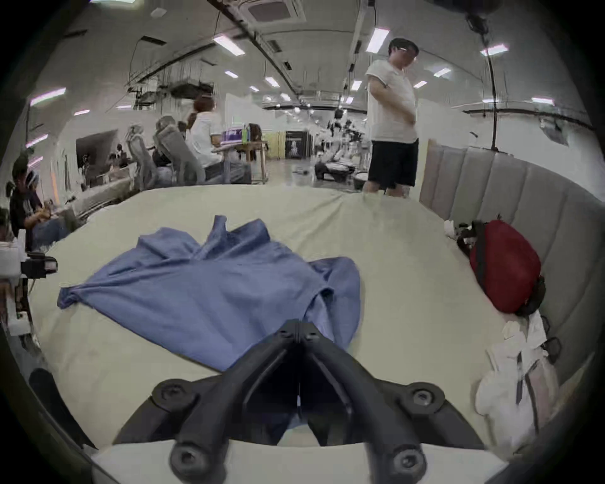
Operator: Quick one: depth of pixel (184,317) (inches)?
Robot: Estimated at 8.7 inches.
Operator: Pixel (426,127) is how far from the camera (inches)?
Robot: Maybe 77.8 inches.
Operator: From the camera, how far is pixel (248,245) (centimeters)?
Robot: About 38.1 centimeters from the camera.
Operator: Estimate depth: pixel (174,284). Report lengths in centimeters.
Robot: Maybe 27.3 centimeters.
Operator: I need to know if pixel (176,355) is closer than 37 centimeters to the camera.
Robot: Yes.
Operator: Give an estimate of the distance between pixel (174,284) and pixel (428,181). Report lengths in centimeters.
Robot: approx 110.4 centimeters
